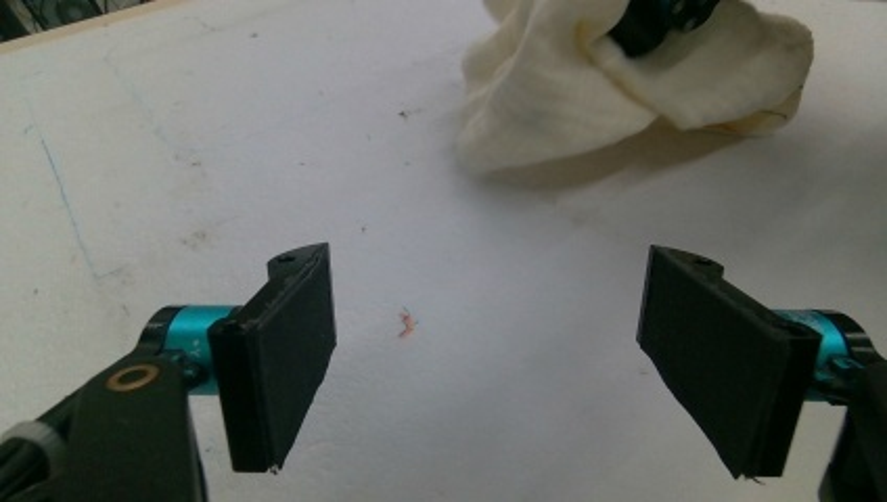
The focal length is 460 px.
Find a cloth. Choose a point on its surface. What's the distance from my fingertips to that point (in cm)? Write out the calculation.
Where the fingertips would meet: at (482, 281), depth ≈ 11.4 cm
Cloth: at (544, 95), depth ≈ 20.0 cm
Ahead = object depth - fingertip depth = 20.0 - 11.4 = 8.6 cm
Right of the fingertips ≈ 3.5 cm
Down from the fingertips ≈ -7.6 cm
Total distance = √(ahead² + right² + down²) = √(8.6² + 3.5² + (-7.6)²) = 12.0 cm
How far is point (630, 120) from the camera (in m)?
0.207
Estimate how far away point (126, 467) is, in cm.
4.9
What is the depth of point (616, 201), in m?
0.214
